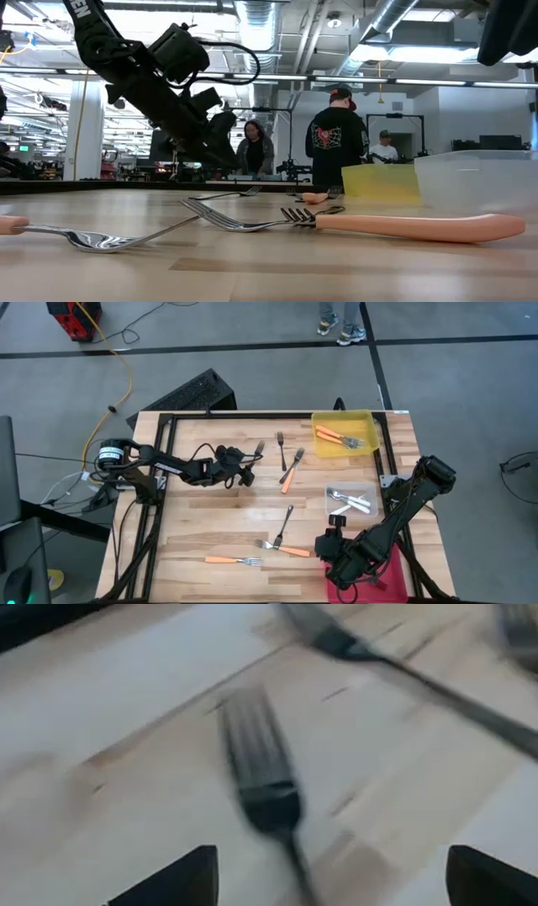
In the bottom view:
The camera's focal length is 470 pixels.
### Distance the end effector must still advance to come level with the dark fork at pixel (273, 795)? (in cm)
8.2

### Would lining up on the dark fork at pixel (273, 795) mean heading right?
no

